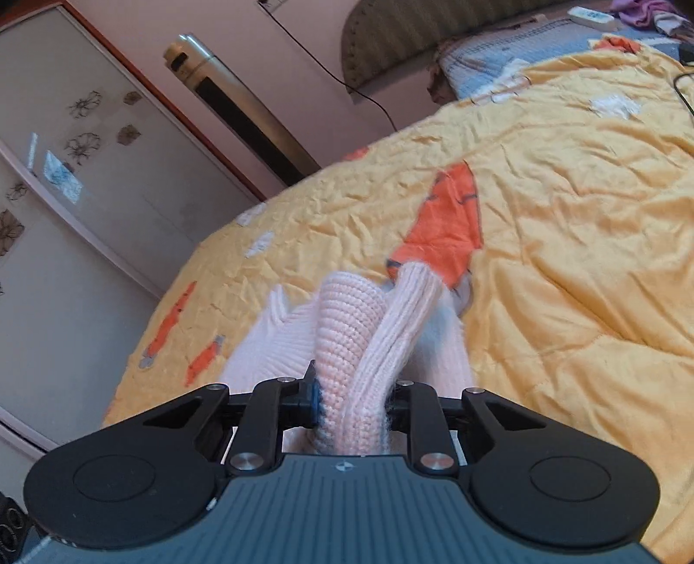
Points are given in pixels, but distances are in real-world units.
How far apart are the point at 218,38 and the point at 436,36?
0.831 m

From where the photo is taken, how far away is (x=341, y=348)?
115mm

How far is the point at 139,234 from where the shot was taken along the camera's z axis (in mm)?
1001

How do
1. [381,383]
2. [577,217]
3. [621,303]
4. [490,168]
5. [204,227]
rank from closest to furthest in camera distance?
[381,383], [621,303], [577,217], [490,168], [204,227]

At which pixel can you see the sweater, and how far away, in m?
[368,330], 0.113 m

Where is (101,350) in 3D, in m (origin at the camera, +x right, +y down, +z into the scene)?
(-0.795, 0.215, 0.811)

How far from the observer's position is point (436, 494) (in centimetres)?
4.6

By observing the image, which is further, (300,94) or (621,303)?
(300,94)

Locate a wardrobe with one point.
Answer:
(64, 173)

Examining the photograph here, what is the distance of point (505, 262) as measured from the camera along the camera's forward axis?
0.203 meters

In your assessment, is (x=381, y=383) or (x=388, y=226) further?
(x=388, y=226)

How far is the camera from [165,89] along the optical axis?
1.145 meters

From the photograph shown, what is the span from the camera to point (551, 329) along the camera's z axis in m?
0.155

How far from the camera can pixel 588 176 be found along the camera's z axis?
0.199 meters

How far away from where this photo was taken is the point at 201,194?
128.2 cm

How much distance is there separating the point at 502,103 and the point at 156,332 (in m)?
0.750

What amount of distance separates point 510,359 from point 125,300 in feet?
3.751

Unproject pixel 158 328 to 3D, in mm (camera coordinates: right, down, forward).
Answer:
(-406, 98, 609)

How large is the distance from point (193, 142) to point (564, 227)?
1537 millimetres
